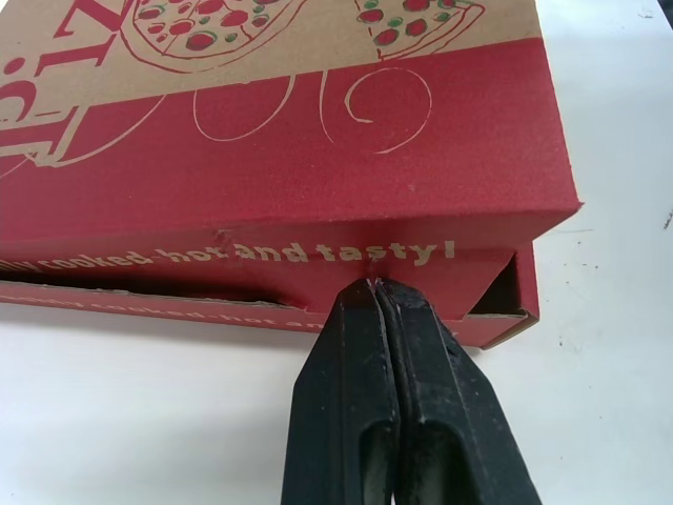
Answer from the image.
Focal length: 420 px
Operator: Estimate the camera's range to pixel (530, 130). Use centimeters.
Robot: 7.9 cm.
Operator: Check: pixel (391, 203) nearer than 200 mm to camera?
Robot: Yep.
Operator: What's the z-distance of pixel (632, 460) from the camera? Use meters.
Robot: 0.138 m.
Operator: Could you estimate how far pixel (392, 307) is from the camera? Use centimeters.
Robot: 8.4 cm.
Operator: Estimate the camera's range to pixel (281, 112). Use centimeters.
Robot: 10.2 cm.
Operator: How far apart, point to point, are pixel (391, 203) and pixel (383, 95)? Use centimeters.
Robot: 3.2 cm.
